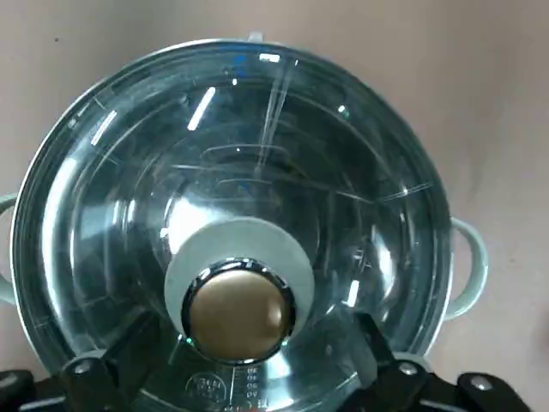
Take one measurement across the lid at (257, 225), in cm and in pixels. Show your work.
Real span: about 22.7 cm
Opposite edges: (14, 225), (449, 225)
Span in pixels = 449 - 14 = 435 px
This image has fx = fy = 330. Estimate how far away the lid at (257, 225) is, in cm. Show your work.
Depth = focal length * real span / span in pixels = 330 * 22.7 / 435 = 17.2 cm
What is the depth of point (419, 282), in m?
0.181
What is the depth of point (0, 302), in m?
0.308
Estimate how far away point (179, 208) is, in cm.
18.2
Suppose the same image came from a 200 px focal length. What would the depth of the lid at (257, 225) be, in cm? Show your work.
Depth = focal length * real span / span in pixels = 200 * 22.7 / 435 = 10.4 cm
